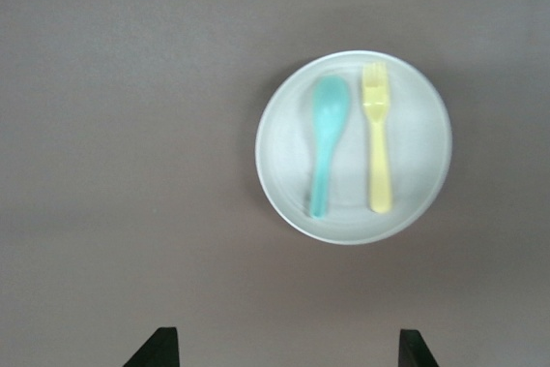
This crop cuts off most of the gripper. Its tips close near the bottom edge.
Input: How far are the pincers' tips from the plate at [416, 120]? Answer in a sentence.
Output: The plate is 29.5 centimetres away.
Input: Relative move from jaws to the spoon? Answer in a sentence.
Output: Move 2.4 centimetres to the right, 11.2 centimetres up and 22.8 centimetres forward.
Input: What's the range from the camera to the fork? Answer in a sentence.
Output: I'd estimate 38.8 centimetres.
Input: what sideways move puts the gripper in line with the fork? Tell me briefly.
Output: Should be 7.9 centimetres to the right.
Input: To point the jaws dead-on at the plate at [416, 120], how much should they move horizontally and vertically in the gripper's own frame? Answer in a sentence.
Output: The in-plane displacement from the gripper axis to the plate at [416, 120] amounts to 11.7 centimetres to the right and 13.7 centimetres up.
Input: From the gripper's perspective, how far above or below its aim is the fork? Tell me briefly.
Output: 11.6 centimetres up in the wrist view.
